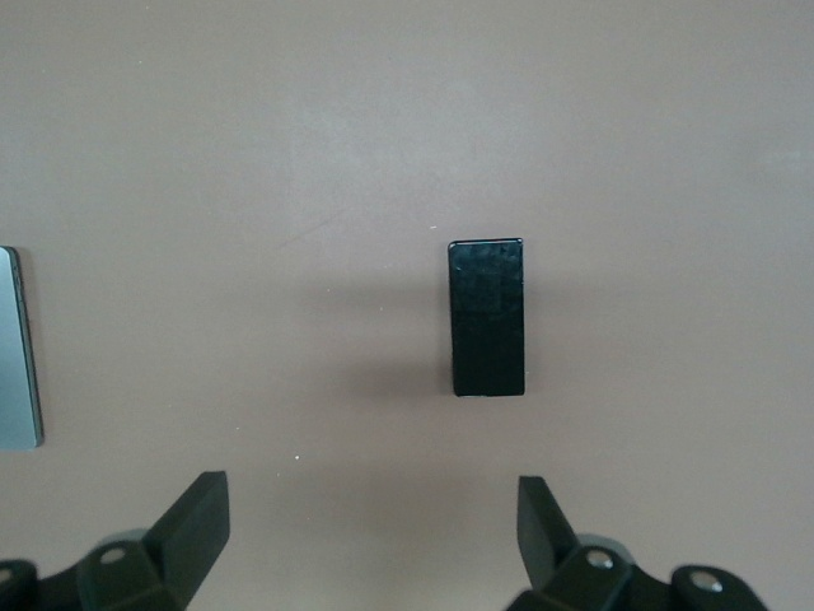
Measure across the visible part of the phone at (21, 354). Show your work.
True size: about 17.5 cm
Opposite edges: (21, 283), (21, 448)
Size in the image = 448 - 283 = 165 px
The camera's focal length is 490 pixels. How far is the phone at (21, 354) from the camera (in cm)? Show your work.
Depth = focal length * true size / size in the image = 490 * 17.5 / 165 = 52.0 cm
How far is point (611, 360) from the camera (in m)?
0.50
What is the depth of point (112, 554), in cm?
10.5
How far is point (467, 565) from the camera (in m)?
0.54
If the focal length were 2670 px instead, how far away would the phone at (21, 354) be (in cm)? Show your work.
Depth = focal length * true size / size in the image = 2670 * 17.5 / 165 = 283.2 cm
